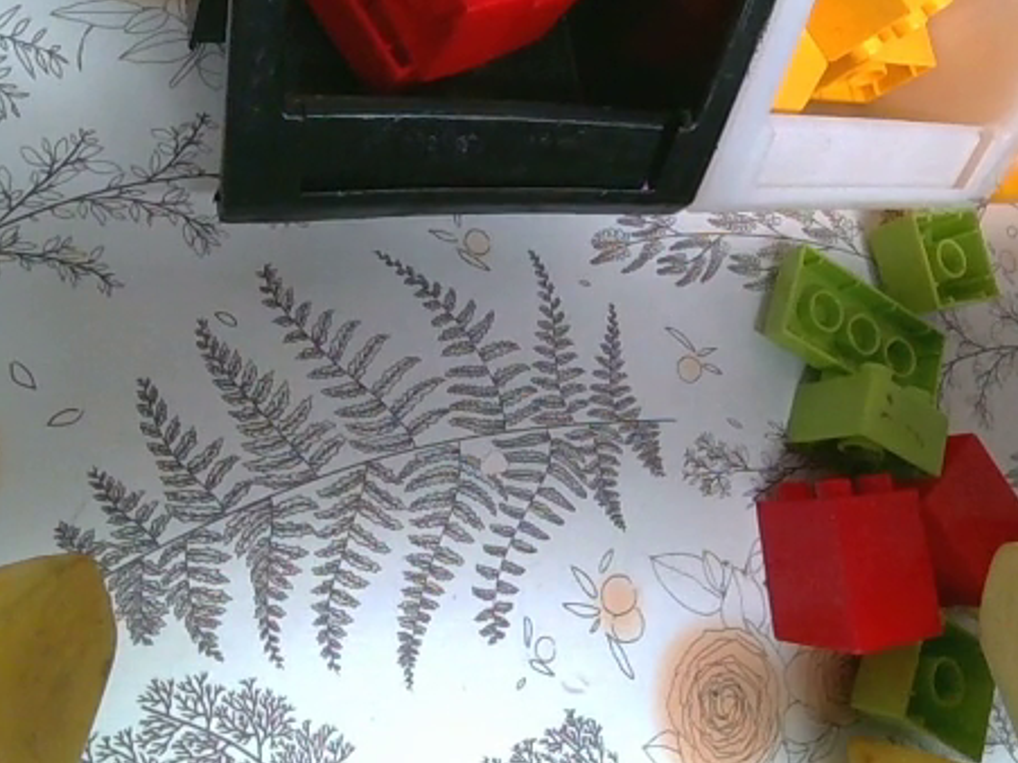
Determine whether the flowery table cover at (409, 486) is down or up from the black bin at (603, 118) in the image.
down
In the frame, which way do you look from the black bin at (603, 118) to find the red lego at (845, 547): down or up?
down
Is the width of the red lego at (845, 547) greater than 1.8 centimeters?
yep
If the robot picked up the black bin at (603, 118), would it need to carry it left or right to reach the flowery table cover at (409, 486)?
left
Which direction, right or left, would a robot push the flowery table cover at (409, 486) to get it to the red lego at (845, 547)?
right
